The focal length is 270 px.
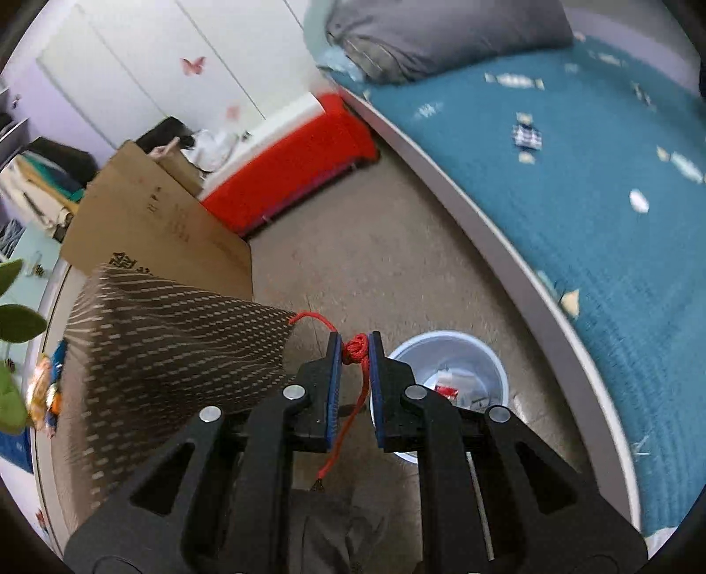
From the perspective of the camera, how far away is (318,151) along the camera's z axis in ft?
3.509

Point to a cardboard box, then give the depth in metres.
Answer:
[155,221], 0.735 metres

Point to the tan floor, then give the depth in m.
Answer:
(366, 247), 0.990 m

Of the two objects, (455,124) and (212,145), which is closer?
(455,124)

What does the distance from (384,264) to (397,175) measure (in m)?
0.435

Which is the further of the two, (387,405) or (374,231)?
(374,231)

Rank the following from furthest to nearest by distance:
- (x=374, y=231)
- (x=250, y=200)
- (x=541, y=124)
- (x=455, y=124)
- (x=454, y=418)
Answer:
1. (x=250, y=200)
2. (x=374, y=231)
3. (x=455, y=124)
4. (x=541, y=124)
5. (x=454, y=418)

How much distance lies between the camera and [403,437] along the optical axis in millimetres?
62

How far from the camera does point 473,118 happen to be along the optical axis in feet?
1.563

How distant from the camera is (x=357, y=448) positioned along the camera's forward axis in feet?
2.121

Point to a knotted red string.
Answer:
(356, 347)

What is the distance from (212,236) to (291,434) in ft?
3.776

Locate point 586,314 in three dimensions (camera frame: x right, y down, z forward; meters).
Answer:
(0.272, 0.049, 0.229)

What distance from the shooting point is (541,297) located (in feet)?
0.966

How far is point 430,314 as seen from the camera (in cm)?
76.5

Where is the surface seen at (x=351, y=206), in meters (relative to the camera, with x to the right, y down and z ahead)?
(-0.011, -0.281, 1.134)

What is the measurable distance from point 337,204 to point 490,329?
0.818 meters

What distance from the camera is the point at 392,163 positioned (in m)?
1.164

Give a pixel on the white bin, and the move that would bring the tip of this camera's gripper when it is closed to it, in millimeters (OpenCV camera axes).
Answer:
(450,349), offset (193, 118, 381)

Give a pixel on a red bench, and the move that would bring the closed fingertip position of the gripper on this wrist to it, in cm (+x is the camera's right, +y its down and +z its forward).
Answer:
[287, 164], offset (-28.6, -49.7, 93.9)

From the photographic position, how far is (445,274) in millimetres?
804

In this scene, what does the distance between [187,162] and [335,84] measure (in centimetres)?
77.2
